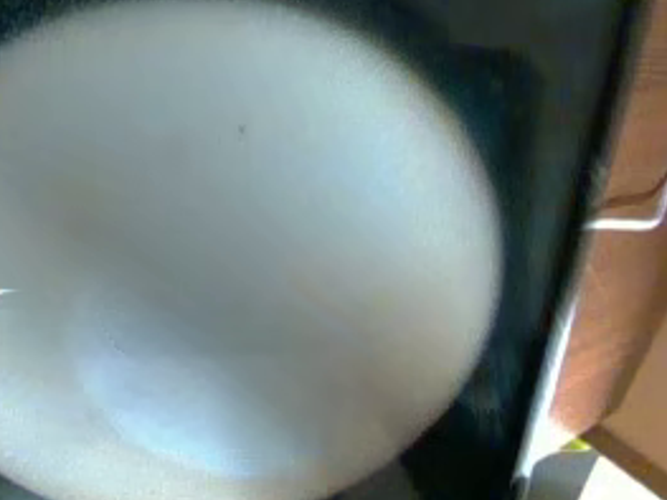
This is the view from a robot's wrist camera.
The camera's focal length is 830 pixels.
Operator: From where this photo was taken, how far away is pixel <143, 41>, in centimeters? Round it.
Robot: ~6 centimeters.
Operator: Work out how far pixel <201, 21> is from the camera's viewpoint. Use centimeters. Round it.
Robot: ~6 centimeters.
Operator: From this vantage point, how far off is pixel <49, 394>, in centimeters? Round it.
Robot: ~8 centimeters.
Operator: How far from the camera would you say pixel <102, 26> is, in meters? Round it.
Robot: ~0.06 meters.
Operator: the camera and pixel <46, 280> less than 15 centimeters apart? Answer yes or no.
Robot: Yes.
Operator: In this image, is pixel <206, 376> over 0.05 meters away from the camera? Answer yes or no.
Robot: Yes.
